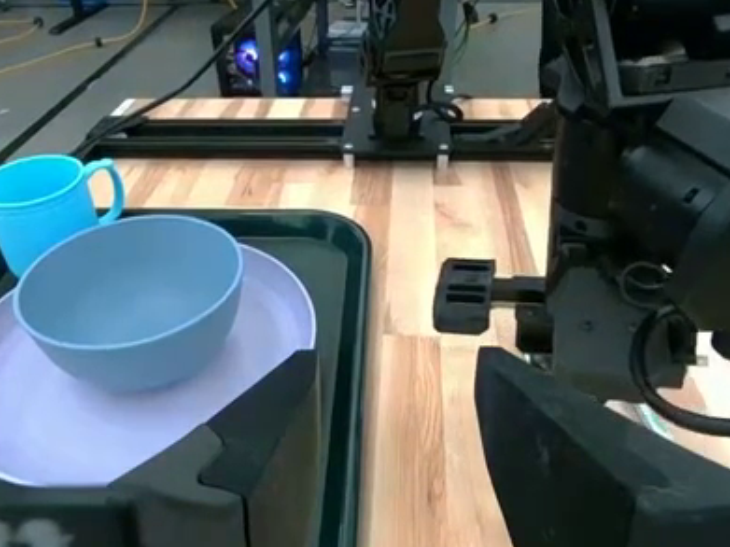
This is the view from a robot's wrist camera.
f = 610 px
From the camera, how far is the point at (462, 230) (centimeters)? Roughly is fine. The camera is 58 centimeters from the point at (462, 230).
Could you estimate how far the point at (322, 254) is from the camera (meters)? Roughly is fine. 0.55 meters.
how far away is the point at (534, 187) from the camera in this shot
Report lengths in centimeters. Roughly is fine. The point at (534, 187) sits about 64 centimeters away.
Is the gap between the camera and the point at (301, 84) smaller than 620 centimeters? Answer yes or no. Yes.
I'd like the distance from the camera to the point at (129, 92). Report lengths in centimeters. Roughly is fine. Roughly 299 centimeters from the viewpoint.
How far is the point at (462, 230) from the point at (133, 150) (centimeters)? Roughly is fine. Around 41 centimeters, point to point.
